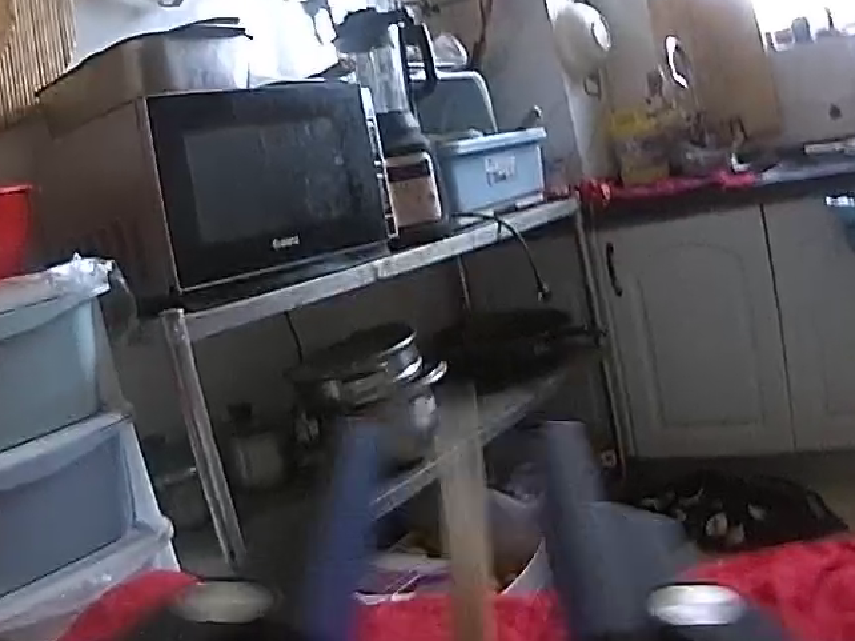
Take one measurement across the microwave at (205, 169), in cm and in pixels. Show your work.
Actual size ≈ 26.9 cm
Edge pixels: (190, 93), (230, 291)
Apparent size = √((230 - 190)² + (291 - 93)²) = 202 px
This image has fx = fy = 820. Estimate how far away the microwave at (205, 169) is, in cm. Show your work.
Depth = focal length × actual size / apparent size = 820 × 26.9 / 202 = 109.2 cm
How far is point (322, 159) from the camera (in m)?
1.196
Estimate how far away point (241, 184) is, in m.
1.083
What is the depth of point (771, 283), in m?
1.714
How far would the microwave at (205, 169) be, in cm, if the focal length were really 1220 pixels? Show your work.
Depth = focal length × actual size / apparent size = 1220 × 26.9 / 202 = 162.5 cm
